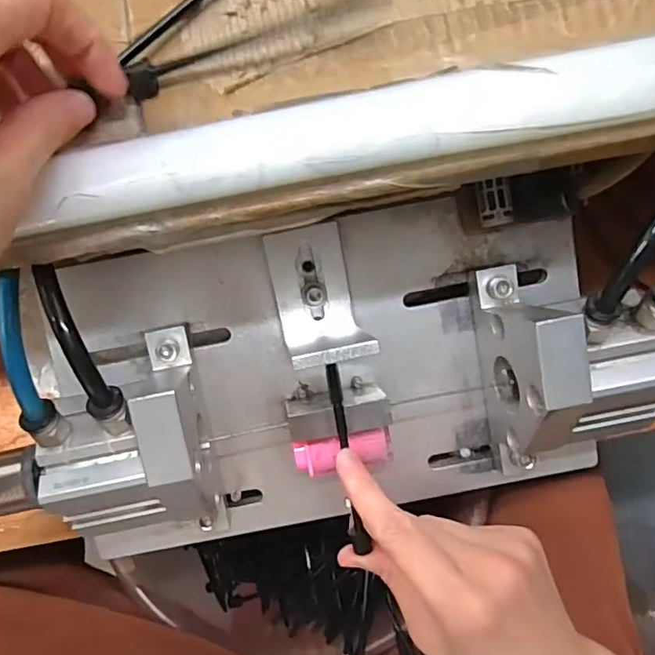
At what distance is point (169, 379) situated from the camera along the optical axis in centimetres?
26.7

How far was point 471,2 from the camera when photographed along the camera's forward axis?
0.210m

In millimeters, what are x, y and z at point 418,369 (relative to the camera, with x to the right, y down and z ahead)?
(47, 22, 293)

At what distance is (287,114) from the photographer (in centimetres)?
18.8

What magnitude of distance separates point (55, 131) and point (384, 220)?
160 millimetres

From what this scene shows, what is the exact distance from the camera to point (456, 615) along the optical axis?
21.4 cm

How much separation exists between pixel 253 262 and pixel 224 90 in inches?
3.52

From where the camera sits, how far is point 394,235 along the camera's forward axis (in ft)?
0.928

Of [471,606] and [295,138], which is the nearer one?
[295,138]

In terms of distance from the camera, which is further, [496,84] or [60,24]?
[496,84]

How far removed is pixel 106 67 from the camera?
0.180 metres

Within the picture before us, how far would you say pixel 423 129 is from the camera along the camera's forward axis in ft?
0.616

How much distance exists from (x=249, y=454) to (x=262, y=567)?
0.264 metres

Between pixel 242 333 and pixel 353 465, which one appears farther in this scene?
pixel 242 333

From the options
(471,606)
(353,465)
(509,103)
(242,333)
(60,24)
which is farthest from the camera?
(242,333)

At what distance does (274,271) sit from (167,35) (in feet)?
0.372

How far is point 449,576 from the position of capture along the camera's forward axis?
0.217 meters

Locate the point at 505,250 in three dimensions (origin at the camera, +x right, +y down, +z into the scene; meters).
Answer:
(0.090, -0.040, 0.289)

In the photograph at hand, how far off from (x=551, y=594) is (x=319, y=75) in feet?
0.749

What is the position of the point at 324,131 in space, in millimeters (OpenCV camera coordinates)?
(-2, -67, 187)

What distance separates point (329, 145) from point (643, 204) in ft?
0.773

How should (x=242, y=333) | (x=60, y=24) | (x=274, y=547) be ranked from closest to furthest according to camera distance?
(x=60, y=24), (x=242, y=333), (x=274, y=547)

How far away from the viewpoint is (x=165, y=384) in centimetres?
26.7
